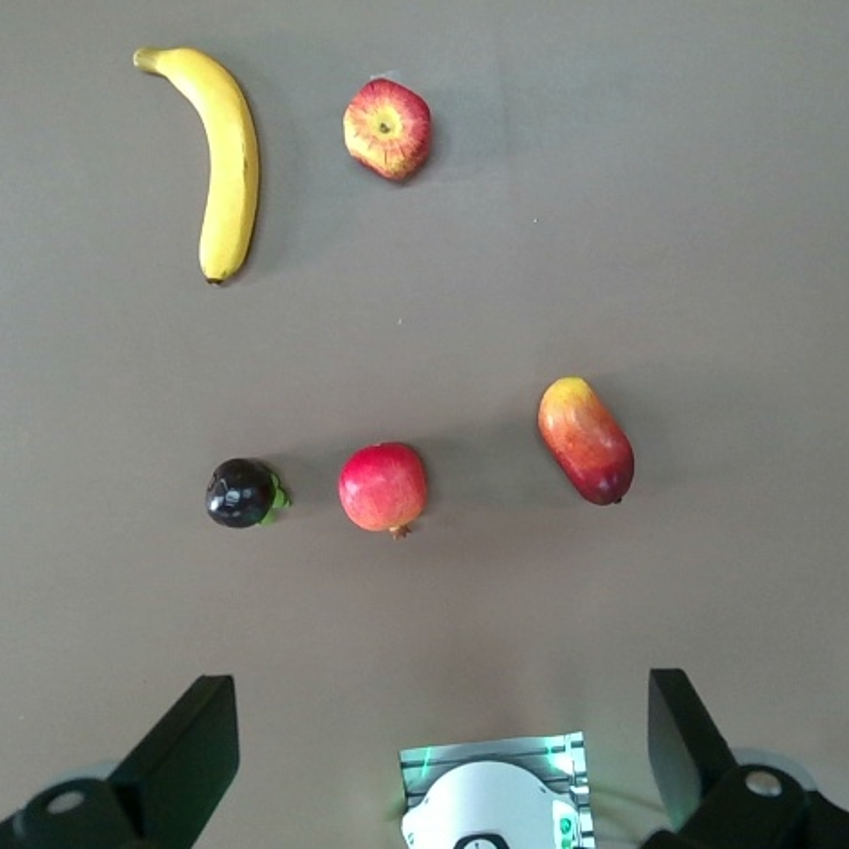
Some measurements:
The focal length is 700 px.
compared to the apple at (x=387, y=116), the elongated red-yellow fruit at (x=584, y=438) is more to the right in this shot.
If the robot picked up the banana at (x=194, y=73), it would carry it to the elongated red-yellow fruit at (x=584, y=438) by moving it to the right in the frame.
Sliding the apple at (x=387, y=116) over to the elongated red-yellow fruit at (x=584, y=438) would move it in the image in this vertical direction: down.
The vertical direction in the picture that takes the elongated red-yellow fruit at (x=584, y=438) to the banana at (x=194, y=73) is up.
